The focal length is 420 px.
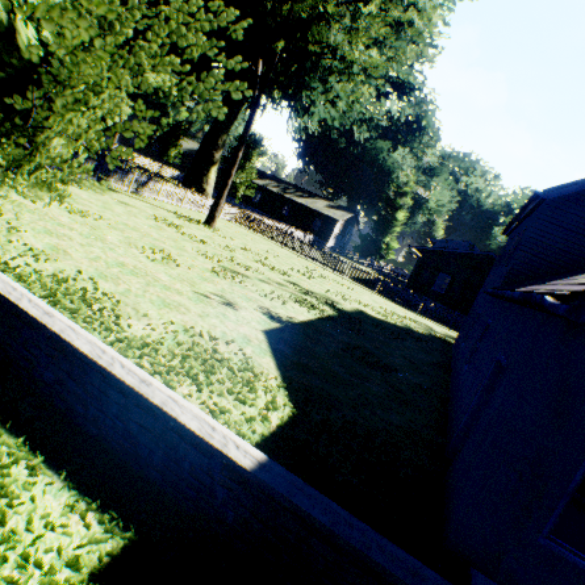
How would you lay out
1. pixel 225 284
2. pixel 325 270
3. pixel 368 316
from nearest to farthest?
pixel 225 284 < pixel 368 316 < pixel 325 270

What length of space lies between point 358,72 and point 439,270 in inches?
694

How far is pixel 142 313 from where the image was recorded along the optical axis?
8.46 metres

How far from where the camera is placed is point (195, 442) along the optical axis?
416 cm

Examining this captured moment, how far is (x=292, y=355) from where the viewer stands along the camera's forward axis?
995 cm

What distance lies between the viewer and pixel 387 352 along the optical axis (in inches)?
570

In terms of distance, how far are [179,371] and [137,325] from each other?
5.39 ft

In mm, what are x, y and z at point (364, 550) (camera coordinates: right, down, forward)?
(604, 2130, 3556)

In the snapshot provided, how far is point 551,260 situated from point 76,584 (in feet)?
48.0

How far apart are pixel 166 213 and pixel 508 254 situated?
17.4m

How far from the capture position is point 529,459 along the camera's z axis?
492 cm

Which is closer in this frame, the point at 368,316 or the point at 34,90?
the point at 34,90

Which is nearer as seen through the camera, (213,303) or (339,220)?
(213,303)

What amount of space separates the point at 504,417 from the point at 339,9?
21.6 meters

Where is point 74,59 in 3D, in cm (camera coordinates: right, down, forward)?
(-135, -144, 259)

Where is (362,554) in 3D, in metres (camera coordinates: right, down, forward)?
(0.58, 2.16, 3.55)

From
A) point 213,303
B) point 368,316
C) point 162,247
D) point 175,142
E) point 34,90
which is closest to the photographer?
point 34,90

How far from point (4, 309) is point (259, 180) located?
187ft

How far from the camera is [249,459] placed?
13.1ft

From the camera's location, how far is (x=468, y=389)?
9.52m

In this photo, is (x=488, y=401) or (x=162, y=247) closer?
(x=488, y=401)

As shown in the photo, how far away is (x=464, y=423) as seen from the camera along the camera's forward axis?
8078mm

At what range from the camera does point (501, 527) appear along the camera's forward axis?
504 centimetres
